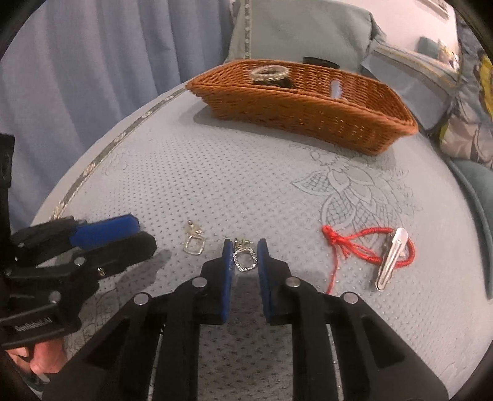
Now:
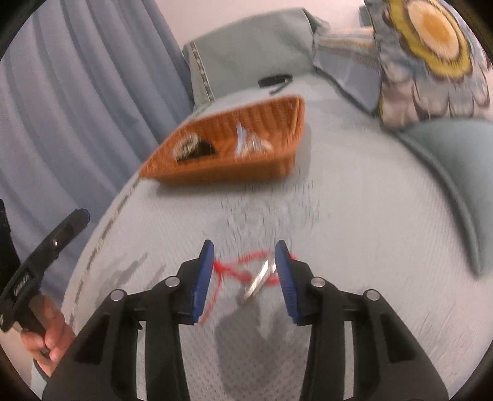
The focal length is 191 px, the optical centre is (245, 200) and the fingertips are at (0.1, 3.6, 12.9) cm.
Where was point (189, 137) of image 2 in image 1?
[276, 66]
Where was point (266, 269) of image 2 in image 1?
[396, 249]
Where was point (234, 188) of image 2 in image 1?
[322, 145]
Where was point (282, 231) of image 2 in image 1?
[391, 211]
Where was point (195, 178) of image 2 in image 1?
[271, 112]
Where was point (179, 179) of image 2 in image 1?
[242, 108]
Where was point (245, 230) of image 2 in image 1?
[353, 196]
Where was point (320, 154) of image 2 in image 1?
[400, 148]
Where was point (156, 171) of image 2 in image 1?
[220, 84]
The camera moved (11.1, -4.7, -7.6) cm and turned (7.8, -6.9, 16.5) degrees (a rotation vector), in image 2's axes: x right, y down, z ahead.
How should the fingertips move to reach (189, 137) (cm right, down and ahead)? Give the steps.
Same point in image 1: (276, 66)
Lens distortion: noticeable, but triangulation still works here
Corrected for the turn = (276, 66) rotated by (-7.8, 6.9, -16.5) degrees = (263, 94)
Parallax in x = 263 − 189 = 74 px
Pixels from centre = 263 − 245 = 18 px
Depth = (focal length × move right − pixels from centre × move ahead) / parallax = (191 × 11.1 − 18 × (-7.6)) / 74 = (2120.1 − (-136.8)) / 74 = 2256.9 / 74 = 30.5 cm
Right of the camera ≈ -9.6 cm
Down from the camera ≈ -10.8 cm
Offset = (right, down, depth) − fingertips = (-9.6, -10.8, 30.5) − (0.1, 3.6, 12.9) = (-9.7, -14.4, 17.6) cm
Between the fingers? no
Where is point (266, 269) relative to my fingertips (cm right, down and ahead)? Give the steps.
Same point in image 1: (396, 249)
Lens distortion: too large to triangulate
Estimated depth ≈ 16.4 cm
Right of the camera ≈ 1.9 cm
Down from the camera ≈ 6.3 cm
Offset = (right, down, depth) − fingertips = (1.9, 6.3, 16.4) − (0.1, 3.6, 12.9) = (1.8, 2.7, 3.5) cm
Between the fingers? no
